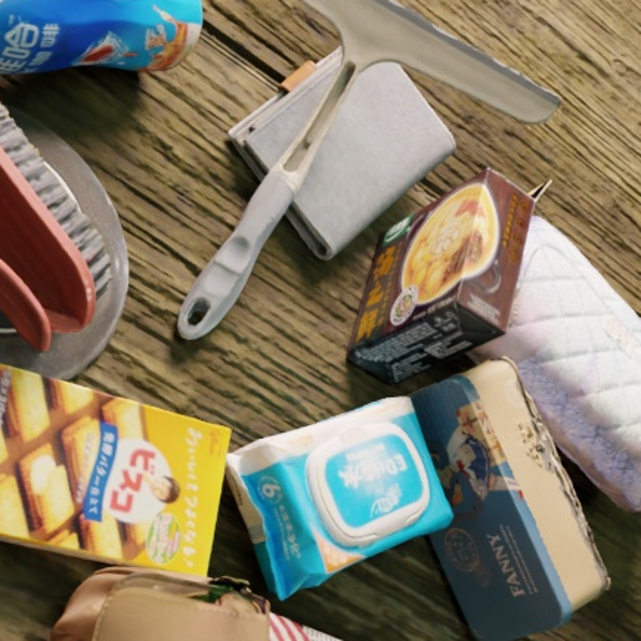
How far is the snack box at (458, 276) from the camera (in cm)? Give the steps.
Edges: (470, 179), (416, 374)
Real size ≈ 12.9 cm
Apparent size = √((470 - 416)² + (374 - 179)²) = 202 px
Focal length ≈ 1360 px
Depth = focal length · real size / apparent size = 1360 · 12.9 / 202 = 86.9 cm
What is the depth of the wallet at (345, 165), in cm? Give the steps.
Edges: (285, 217), (431, 106)
Real size ≈ 11.9 cm
Apparent size = √((431 - 285)² + (217 - 106)²) = 183 px
Depth = focal length · real size / apparent size = 1360 · 11.9 / 183 = 88.4 cm
